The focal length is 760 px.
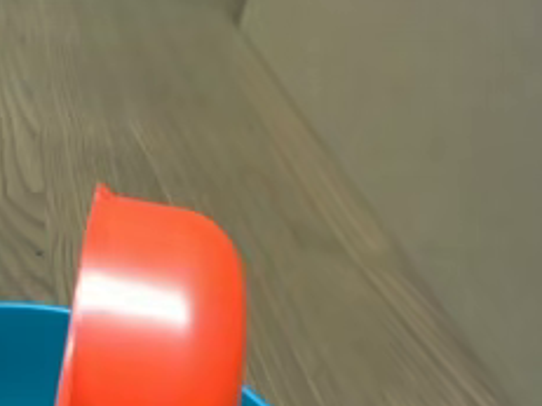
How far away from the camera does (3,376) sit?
24.0 cm

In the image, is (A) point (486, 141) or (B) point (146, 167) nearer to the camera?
(A) point (486, 141)

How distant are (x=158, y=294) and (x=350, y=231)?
466 millimetres

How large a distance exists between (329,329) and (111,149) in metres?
0.217

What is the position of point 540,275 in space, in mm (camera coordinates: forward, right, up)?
(463, 142, -40)

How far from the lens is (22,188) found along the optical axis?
1.581ft

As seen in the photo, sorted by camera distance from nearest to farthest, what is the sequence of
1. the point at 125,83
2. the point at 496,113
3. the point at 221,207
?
1. the point at 496,113
2. the point at 221,207
3. the point at 125,83

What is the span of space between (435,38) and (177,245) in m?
0.480

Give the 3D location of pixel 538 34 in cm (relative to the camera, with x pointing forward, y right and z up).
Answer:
(48.8, 14.6, 9.5)

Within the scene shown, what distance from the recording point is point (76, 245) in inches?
17.74

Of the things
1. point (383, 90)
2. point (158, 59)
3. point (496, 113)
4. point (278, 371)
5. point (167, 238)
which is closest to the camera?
point (167, 238)

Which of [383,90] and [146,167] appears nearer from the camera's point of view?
[146,167]

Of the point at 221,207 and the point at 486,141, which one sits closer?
the point at 486,141

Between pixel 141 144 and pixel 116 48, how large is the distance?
0.198m

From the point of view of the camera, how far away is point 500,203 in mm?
498

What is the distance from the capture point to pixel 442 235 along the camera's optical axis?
544 millimetres

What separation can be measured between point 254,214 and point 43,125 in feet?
0.573

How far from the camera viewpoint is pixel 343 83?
26.89 inches

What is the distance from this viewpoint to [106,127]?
1.964ft

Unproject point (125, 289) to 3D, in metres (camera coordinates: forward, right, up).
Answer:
(0.119, -0.023, -0.014)

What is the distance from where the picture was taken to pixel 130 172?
0.547m

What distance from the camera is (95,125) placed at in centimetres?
59.7

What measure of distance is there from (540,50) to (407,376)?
0.200m
